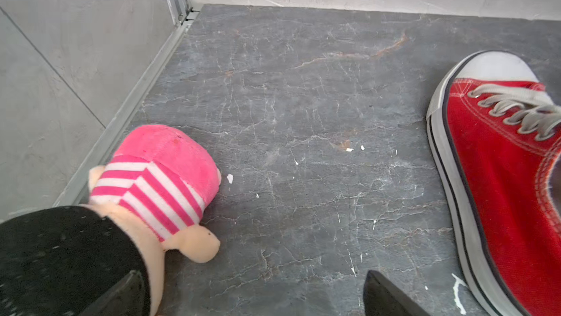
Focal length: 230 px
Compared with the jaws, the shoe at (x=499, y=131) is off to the right.
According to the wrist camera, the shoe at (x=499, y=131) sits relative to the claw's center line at 2.6 centimeters up.
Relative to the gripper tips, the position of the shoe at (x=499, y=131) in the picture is higher.
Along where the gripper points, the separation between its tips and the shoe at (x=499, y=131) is 10.9 centimeters.
